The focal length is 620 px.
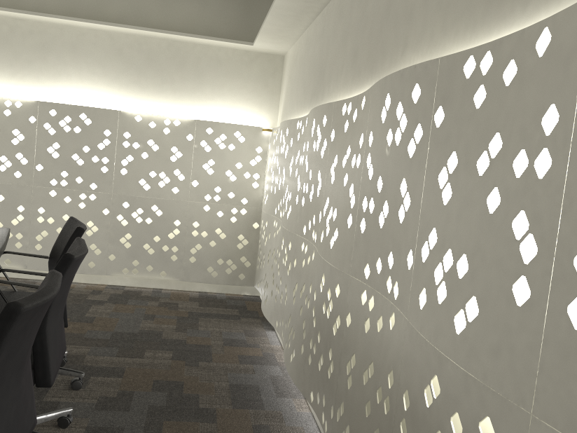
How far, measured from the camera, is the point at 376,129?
197 cm

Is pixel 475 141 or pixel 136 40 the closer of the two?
pixel 475 141

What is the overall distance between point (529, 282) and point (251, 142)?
4.12m

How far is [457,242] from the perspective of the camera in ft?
4.25

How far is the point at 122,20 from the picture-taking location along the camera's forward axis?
16.2ft

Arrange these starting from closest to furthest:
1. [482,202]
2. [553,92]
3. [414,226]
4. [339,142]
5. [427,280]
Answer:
[553,92] < [482,202] < [427,280] < [414,226] < [339,142]

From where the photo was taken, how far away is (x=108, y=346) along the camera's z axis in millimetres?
3503

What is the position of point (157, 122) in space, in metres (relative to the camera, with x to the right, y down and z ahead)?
(-1.04, -0.74, 4.92)

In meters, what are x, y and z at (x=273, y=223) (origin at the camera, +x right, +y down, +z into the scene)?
(-0.11, 0.05, 4.39)

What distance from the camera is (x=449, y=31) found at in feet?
5.43

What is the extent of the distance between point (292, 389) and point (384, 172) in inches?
64.3

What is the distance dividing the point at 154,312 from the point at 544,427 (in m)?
3.69

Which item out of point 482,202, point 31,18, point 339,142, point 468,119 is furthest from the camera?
point 31,18

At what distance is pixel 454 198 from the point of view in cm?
135

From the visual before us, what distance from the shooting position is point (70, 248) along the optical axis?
2.36 metres

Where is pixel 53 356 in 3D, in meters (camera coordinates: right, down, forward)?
(-0.78, 0.47, 2.08)

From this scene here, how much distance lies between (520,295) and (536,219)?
216 millimetres

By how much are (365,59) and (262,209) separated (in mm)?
2531

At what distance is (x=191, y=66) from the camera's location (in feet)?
16.5

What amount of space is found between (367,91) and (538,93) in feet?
3.79

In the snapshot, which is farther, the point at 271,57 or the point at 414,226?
the point at 271,57

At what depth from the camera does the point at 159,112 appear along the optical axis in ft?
16.5

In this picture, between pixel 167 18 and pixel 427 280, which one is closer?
pixel 427 280
